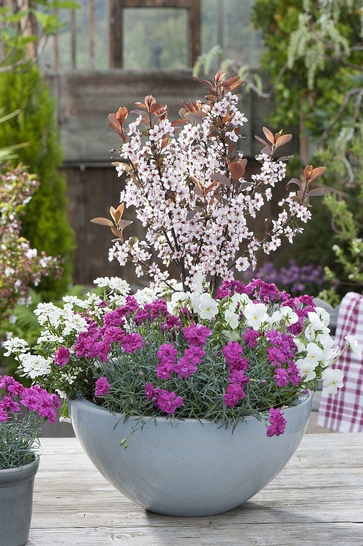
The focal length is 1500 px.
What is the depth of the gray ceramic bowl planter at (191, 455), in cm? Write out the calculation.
Edges: (71, 423), (310, 415)
Real span: about 35.2 cm
Span in the image = sqrt((310 - 71)^2 + (423 - 415)^2) = 239 px
Depth = focal length * real span / span in the image = 1500 * 35.2 / 239 = 220.9 cm
